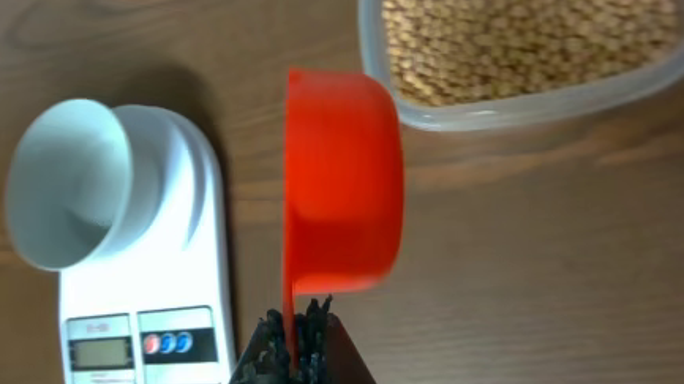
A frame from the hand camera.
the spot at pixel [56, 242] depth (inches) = 14
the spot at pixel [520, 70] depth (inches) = 11
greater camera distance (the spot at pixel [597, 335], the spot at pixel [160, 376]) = spot at pixel [160, 376]
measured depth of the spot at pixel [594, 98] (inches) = 10
